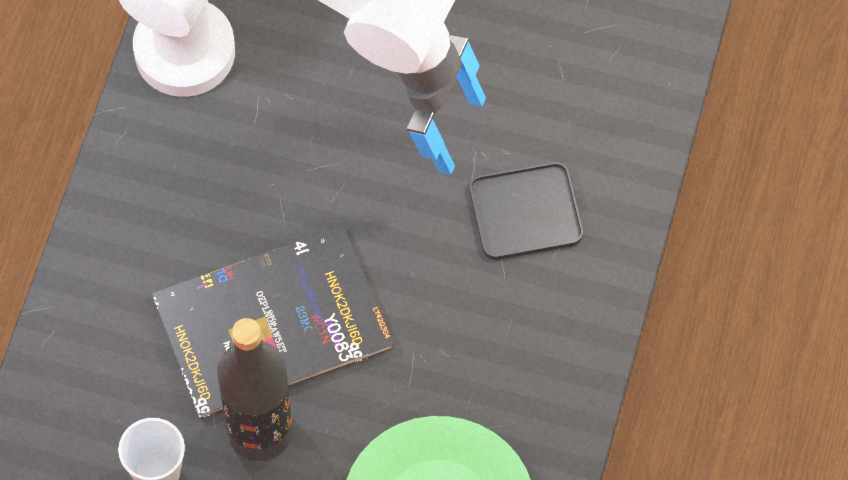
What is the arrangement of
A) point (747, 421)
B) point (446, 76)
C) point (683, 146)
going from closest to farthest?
point (446, 76)
point (683, 146)
point (747, 421)

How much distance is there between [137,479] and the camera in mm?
3245

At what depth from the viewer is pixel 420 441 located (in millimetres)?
3320

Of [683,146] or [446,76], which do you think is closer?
[446,76]

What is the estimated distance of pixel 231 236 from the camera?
11.283ft

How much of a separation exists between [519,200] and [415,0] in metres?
0.405

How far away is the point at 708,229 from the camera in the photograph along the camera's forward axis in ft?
13.884

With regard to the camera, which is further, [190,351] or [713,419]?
[713,419]

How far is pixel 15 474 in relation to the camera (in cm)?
331.5

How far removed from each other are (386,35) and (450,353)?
44.0cm

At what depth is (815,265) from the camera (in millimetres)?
4209

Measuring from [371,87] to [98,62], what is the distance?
927 millimetres

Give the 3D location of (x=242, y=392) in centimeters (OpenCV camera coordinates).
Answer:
(-19.8, 16.6, 314.3)

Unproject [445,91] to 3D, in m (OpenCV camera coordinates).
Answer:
(0.024, -0.169, 3.275)

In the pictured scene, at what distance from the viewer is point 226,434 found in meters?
3.336

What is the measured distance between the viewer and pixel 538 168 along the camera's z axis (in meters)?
3.471

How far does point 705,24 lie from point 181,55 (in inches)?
25.46
